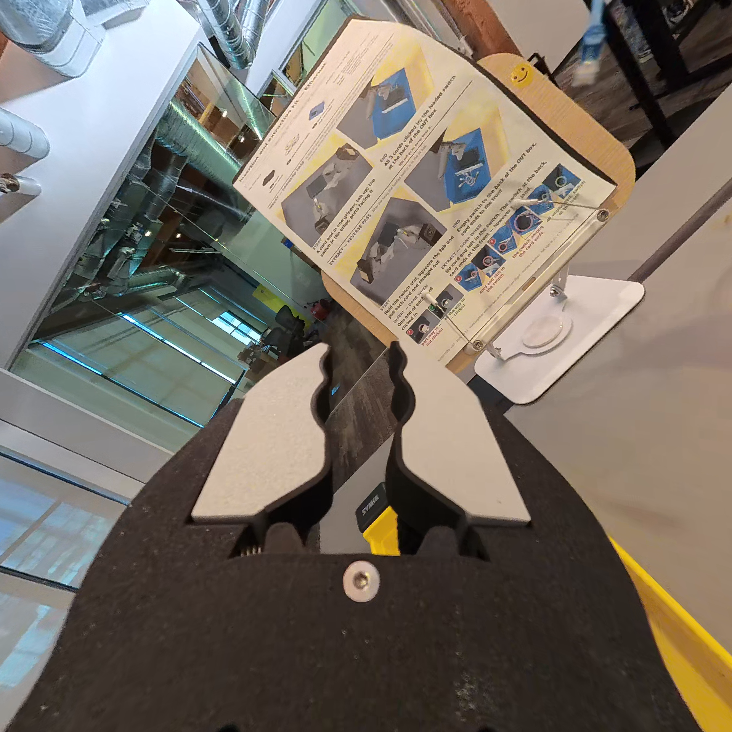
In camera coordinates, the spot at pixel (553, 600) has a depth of 2.0in.
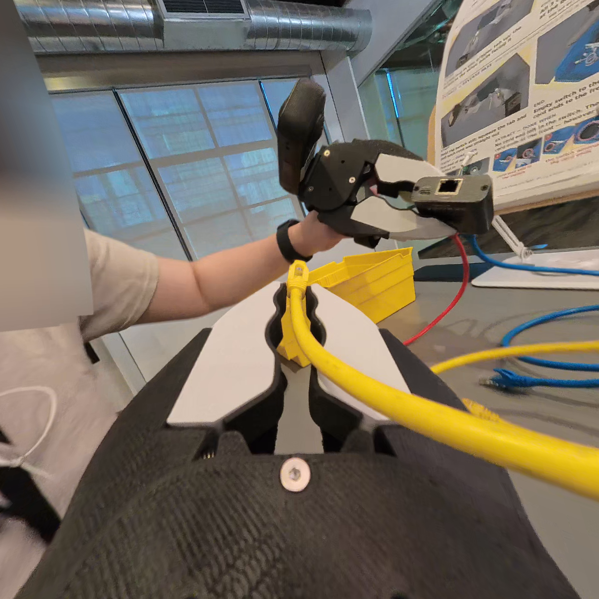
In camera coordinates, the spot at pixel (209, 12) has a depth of 74.0in.
